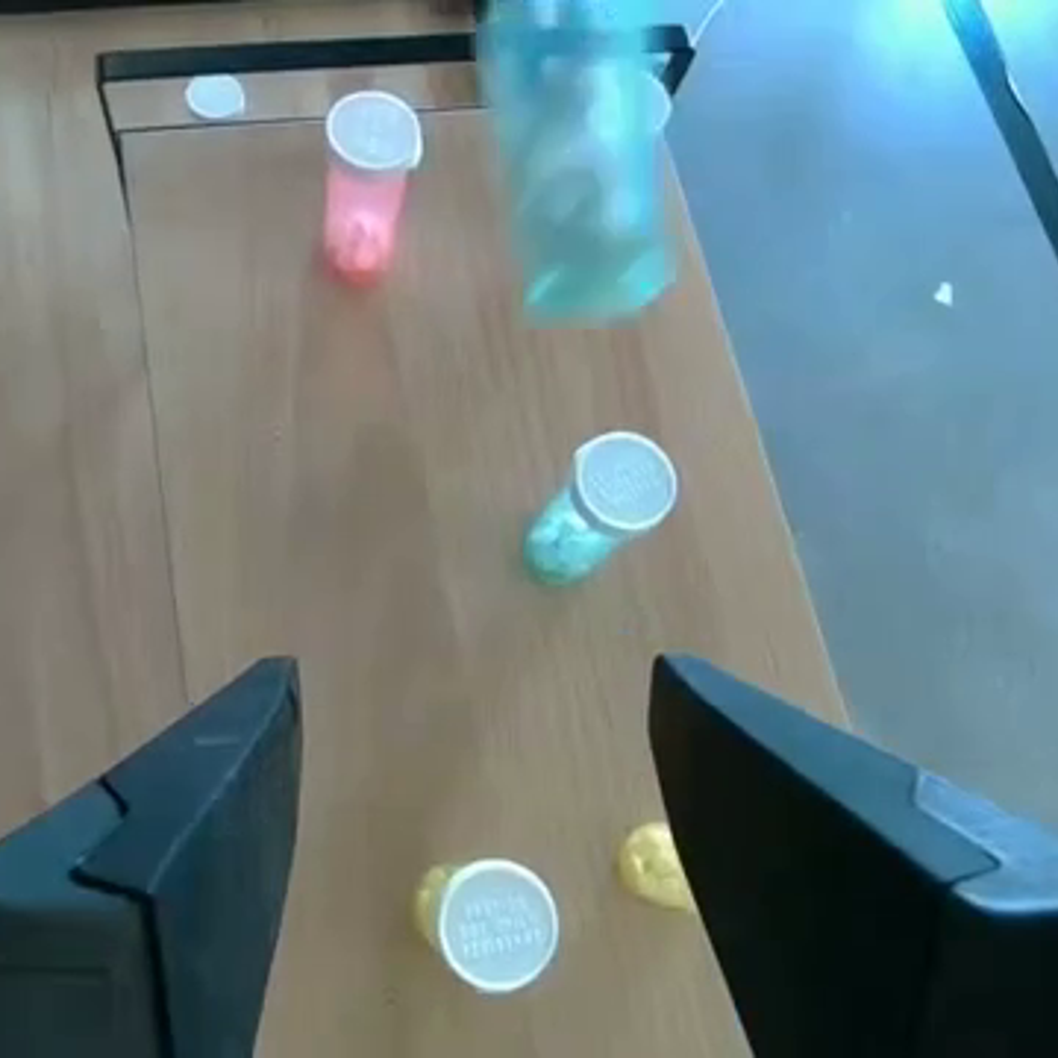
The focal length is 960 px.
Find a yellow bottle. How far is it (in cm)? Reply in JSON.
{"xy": [492, 918], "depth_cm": 20.3}
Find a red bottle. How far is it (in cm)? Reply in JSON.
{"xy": [360, 180], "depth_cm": 27.2}
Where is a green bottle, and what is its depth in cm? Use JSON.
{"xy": [586, 506], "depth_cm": 23.8}
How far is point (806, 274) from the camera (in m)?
1.559
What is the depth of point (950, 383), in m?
1.526
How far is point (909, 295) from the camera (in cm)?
157.2
